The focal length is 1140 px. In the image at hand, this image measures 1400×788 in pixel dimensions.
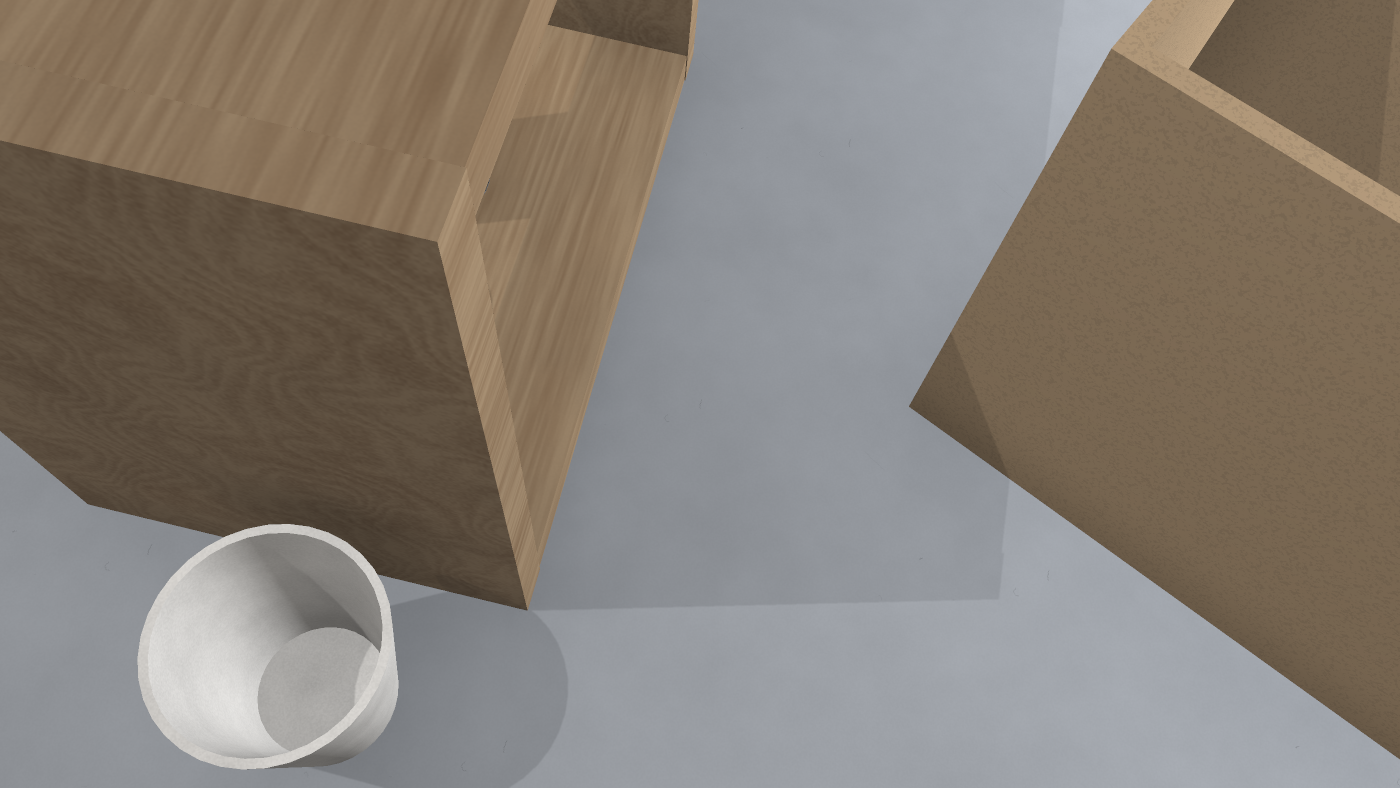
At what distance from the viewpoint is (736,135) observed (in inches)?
21.58

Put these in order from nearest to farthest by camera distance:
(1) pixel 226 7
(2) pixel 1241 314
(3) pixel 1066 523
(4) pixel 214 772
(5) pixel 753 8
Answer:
1. (1) pixel 226 7
2. (2) pixel 1241 314
3. (4) pixel 214 772
4. (3) pixel 1066 523
5. (5) pixel 753 8

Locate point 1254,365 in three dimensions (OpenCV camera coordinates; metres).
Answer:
(0.166, -0.009, 0.341)

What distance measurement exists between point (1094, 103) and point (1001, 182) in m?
0.241

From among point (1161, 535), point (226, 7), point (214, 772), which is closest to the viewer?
point (226, 7)

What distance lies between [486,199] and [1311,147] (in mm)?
329

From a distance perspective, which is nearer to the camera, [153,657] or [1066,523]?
[153,657]

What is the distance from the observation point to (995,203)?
0.542 meters

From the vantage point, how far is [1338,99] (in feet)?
1.562

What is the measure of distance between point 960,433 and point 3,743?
38.2cm

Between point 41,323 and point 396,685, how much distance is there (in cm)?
18.1

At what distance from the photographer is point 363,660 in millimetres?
425

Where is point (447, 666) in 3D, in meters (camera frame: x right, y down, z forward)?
(-0.095, 0.103, 0.430)

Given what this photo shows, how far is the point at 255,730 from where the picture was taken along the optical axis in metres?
0.402

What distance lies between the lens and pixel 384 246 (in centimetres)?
21.3

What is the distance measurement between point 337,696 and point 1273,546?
0.339m

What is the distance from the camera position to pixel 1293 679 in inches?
17.70

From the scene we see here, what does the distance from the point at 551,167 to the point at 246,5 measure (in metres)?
0.285

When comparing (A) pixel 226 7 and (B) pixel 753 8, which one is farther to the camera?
(B) pixel 753 8

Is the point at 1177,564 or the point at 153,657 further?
the point at 1177,564

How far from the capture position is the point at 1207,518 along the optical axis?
1.348ft

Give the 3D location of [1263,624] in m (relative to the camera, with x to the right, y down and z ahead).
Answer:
(0.216, 0.088, 0.436)

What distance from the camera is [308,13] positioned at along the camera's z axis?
0.751 feet
